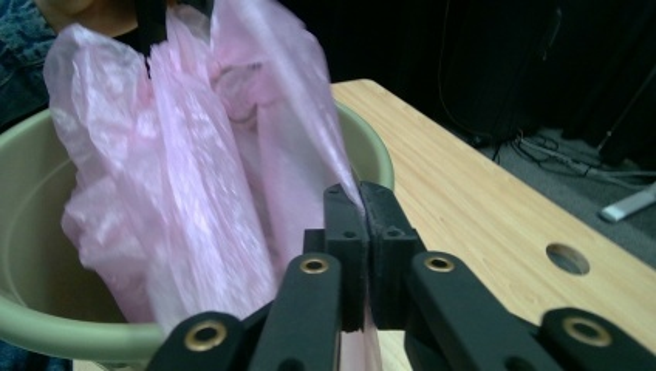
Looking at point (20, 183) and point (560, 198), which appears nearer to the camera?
point (20, 183)

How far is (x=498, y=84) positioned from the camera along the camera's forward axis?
1580 mm

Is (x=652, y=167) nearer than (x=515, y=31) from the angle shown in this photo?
No

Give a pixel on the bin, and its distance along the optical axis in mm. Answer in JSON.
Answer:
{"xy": [48, 325], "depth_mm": 93}

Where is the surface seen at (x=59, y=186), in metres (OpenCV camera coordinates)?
(-0.166, 0.001, 0.207)

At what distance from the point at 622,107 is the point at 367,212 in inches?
91.83

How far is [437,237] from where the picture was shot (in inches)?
16.65

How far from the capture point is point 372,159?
8.10 inches

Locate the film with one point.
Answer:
(201, 176)

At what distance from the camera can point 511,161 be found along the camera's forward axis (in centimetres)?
178.4

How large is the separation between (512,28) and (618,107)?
0.885 metres

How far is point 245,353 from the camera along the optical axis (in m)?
0.055

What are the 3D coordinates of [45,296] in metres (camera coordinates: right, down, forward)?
(-0.147, 0.058, 0.174)

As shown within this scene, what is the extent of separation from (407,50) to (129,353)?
5.638 feet

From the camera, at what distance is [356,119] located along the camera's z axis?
0.740 ft

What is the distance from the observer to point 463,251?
0.409m

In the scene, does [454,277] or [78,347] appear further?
[78,347]

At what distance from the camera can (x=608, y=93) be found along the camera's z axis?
5.950 feet

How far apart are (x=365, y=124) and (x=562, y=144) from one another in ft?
7.250
